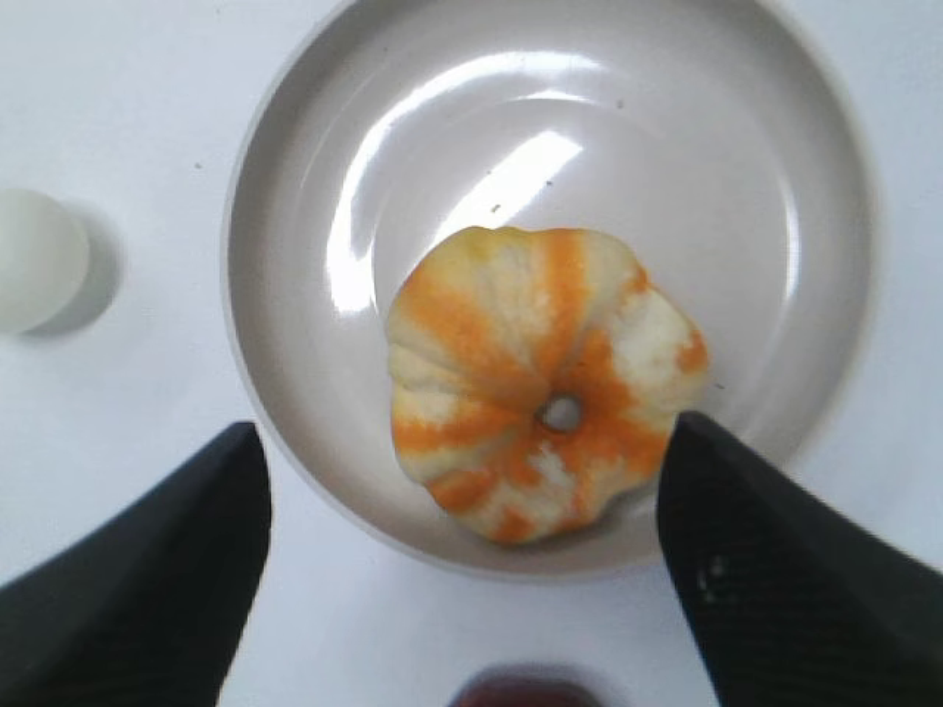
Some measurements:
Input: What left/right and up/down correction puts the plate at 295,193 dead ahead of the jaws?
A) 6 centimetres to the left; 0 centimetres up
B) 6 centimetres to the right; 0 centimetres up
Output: A
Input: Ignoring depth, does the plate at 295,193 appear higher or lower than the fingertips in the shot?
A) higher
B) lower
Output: A
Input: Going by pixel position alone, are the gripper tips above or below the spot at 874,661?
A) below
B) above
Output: B
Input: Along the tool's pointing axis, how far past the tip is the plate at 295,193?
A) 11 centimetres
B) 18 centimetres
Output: B
